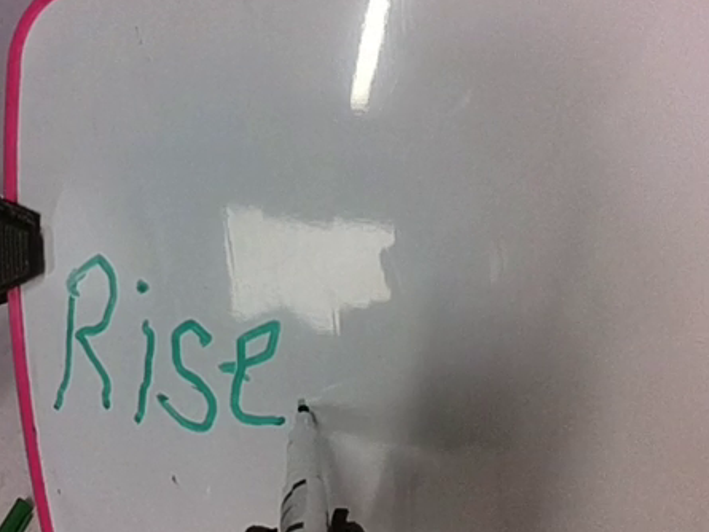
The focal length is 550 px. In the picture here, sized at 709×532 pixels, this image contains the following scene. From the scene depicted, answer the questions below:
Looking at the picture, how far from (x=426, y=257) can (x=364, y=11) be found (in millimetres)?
61

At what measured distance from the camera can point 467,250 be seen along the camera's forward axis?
129 mm

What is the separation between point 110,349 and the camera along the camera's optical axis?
14.3cm

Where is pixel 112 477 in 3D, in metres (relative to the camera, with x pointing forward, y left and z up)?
(0.150, 0.074, -0.066)

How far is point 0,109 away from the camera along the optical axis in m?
0.61

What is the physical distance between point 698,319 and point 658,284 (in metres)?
0.02

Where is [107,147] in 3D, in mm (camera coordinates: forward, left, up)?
(134, 65, 32)

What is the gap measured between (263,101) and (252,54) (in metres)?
0.01

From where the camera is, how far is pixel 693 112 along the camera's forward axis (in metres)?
0.12

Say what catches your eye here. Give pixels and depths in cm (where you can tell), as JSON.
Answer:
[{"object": "white marker", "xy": [300, 488]}, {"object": "whiteboard", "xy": [520, 209], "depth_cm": 12.7}]

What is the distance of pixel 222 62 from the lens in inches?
4.99

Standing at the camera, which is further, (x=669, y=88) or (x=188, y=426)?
(x=188, y=426)

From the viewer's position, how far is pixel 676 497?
0.13 m

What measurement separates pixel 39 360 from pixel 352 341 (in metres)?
0.10

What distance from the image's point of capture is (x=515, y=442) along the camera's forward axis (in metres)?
0.14

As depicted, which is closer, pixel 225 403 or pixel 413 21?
pixel 413 21

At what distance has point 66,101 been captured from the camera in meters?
0.13
